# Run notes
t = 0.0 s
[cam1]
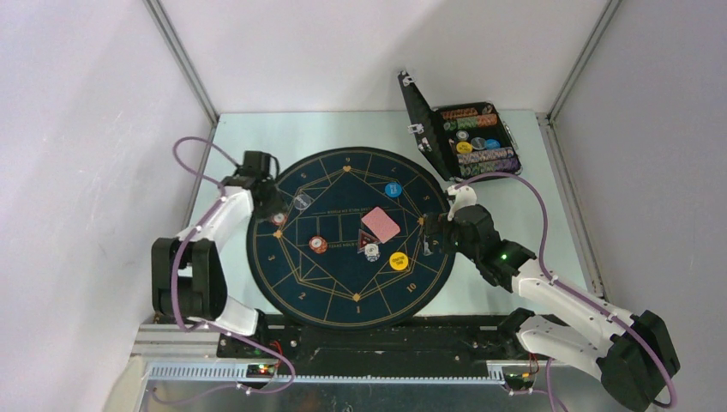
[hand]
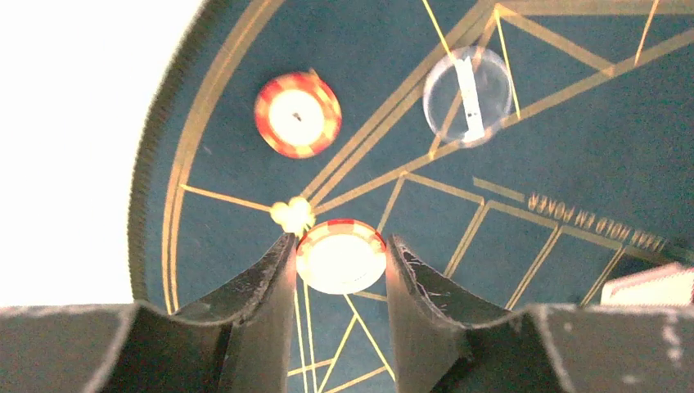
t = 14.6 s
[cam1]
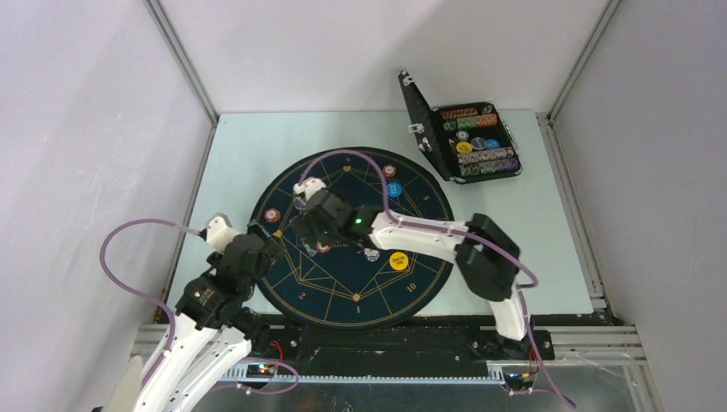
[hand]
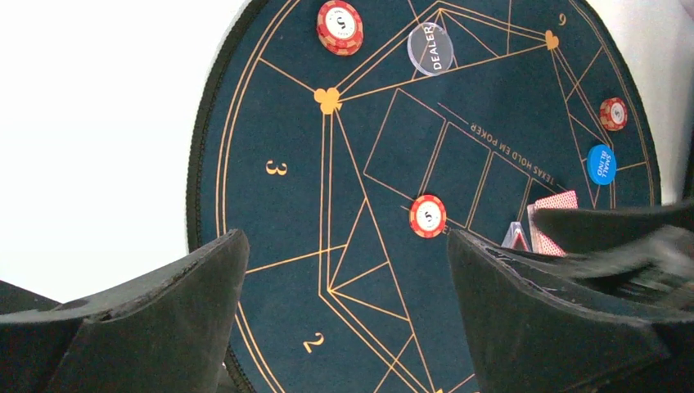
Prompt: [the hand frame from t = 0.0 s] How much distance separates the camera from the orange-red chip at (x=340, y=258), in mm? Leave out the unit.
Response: 146

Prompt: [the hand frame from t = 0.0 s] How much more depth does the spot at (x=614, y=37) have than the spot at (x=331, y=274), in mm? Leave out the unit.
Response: 49

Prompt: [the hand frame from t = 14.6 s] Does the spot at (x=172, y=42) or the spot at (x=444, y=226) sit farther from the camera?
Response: spot at (x=444, y=226)

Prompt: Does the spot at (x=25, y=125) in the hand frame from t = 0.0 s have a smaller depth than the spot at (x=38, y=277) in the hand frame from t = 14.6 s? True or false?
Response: true

